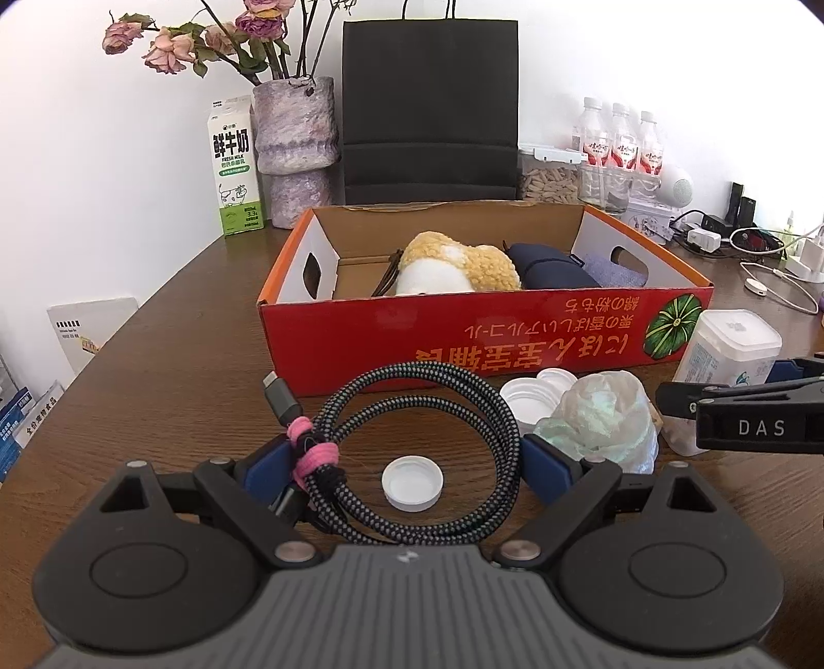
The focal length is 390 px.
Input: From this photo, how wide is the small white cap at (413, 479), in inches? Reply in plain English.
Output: The width across the small white cap at (413, 479) works out to 1.2 in.
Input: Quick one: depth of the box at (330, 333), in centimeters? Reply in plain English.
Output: Measured from the camera, the box at (330, 333) is 21.6 cm away.
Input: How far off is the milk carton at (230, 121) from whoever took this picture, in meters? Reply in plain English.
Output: Looking through the camera, the milk carton at (230, 121) is about 0.481 m away.
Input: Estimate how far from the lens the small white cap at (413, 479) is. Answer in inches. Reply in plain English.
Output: Looking through the camera, the small white cap at (413, 479) is about 7.2 in away.
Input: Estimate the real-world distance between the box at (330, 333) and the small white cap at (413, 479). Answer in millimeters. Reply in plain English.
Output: The real-world distance between the box at (330, 333) and the small white cap at (413, 479) is approximately 93 mm.
